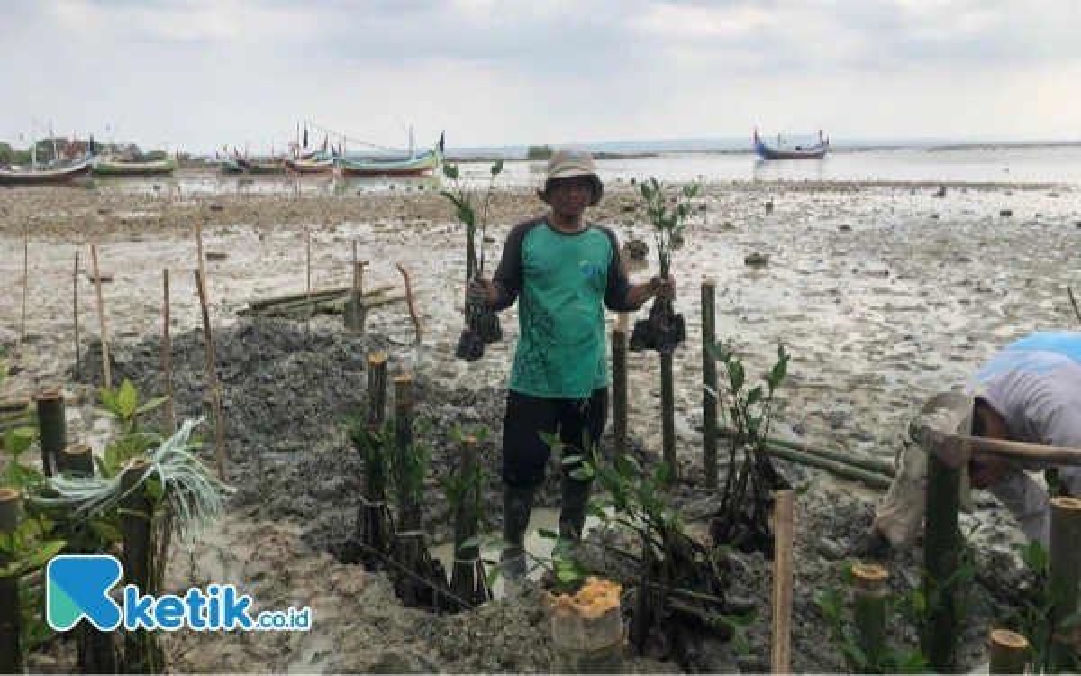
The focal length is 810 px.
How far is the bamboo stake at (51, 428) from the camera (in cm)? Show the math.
Edge pixels: (48, 392), (54, 474)
True span ≈ 30.3 cm
Span in the image = √((54 - 48)² + (474 - 392)²) = 82 px
Depth = focal length × true span / span in the image = 810 × 30.3 / 82 = 299.3 cm
